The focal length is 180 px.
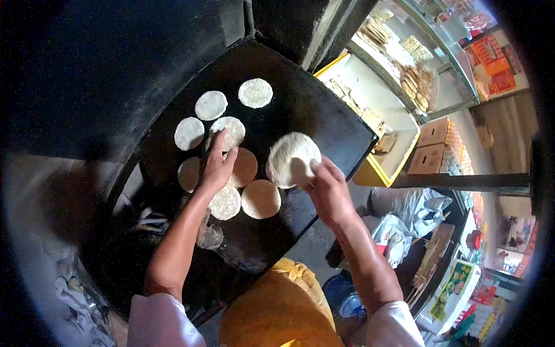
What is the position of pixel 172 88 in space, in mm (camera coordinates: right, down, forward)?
(-359, -314, 502)

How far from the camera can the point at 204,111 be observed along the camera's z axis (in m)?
0.485

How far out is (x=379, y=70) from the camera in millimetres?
645

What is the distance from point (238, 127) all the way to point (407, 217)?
41.02 inches

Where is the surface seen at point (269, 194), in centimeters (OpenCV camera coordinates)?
(-1.0, 5.0, 48.3)

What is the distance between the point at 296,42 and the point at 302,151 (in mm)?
498

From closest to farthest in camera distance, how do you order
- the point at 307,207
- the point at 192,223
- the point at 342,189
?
1. the point at 342,189
2. the point at 192,223
3. the point at 307,207

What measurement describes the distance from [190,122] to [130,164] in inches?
12.31

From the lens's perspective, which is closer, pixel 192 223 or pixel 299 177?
pixel 192 223

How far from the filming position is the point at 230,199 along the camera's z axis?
47.8 cm

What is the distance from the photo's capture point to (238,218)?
1.573ft

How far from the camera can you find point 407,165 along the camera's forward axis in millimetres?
1126

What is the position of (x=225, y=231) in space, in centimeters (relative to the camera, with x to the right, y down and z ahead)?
(-13.5, 15.8, 47.8)

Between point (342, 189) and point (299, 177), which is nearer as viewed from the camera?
point (342, 189)

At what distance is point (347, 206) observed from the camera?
281mm

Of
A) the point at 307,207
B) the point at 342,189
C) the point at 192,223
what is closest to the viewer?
the point at 342,189

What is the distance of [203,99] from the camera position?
19.20 inches

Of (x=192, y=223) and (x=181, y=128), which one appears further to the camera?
(x=181, y=128)

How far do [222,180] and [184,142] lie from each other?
22.5cm

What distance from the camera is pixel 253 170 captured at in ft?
1.585

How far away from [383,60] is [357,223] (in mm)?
852

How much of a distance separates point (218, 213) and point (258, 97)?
0.355 meters

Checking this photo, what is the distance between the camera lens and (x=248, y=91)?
0.488 m
